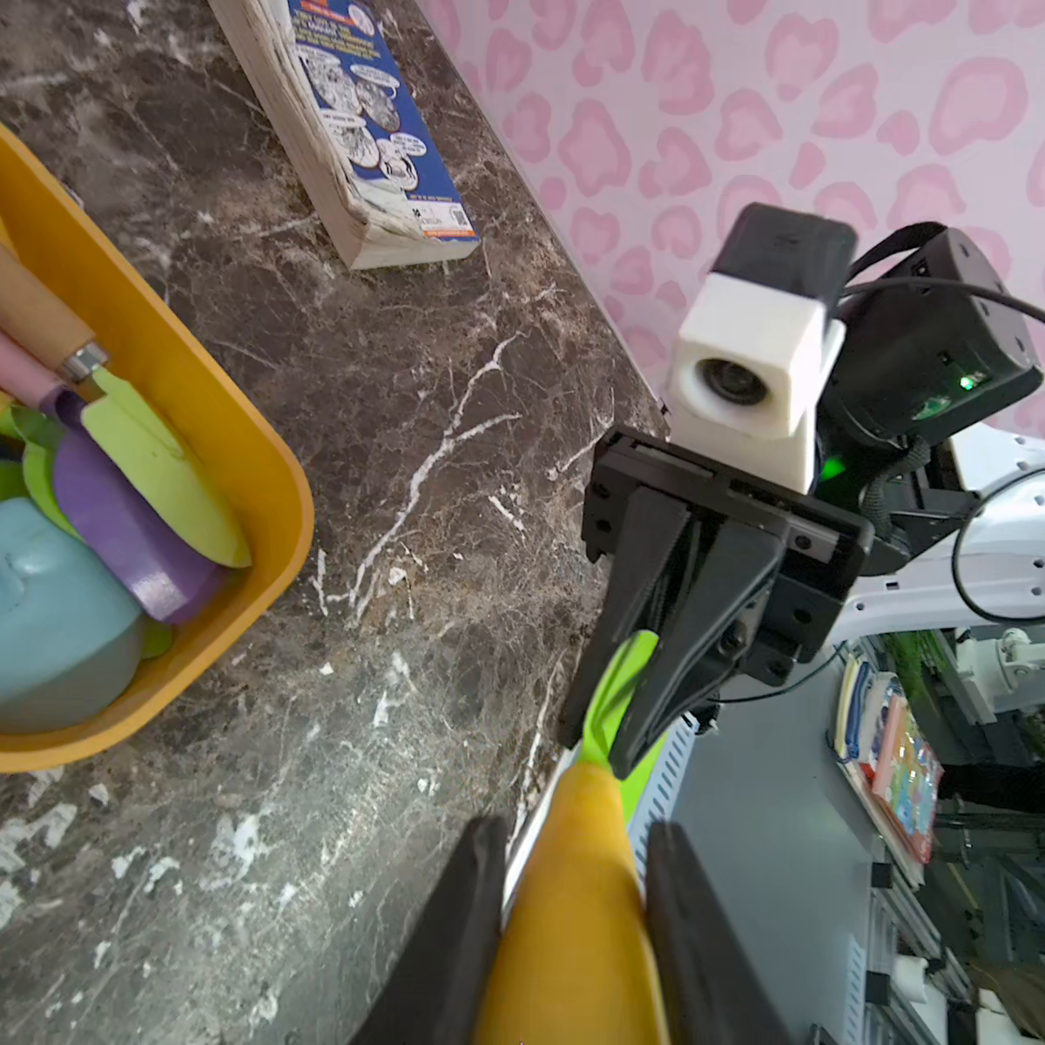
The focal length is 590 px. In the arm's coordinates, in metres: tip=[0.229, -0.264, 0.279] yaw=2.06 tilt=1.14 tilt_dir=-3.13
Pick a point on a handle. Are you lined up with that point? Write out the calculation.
Handle: at (574, 904)
Going straight down, the gripper lands at: (157, 840)
Gap right in the picture ≈ -0.016 m, ignoring height (the point only appears right of the landing spot because of the viewpoint)
Gap up in the picture ≈ -0.005 m
Picture right, in the arm's axes = (cos(yaw), sin(yaw)) = (cos(2.06), sin(2.06)) = (-0.470, 0.883)
Picture up, in the arm's axes = (-sin(yaw), cos(yaw)) = (-0.883, -0.470)
Move = gap right × picture right + gap up × picture up = -0.016 × (-0.470, 0.883) + (-0.005) × (-0.883, -0.470) = (0.012, -0.012) m
Goal = tip + move = (0.229, -0.264) + (0.012, -0.012) = (0.241, -0.276) m
Length of the move = √(0.012² + (-0.012)²) = 0.017 m
Lined up (within 0.02 m)? 0.017 < 0.02, so yes
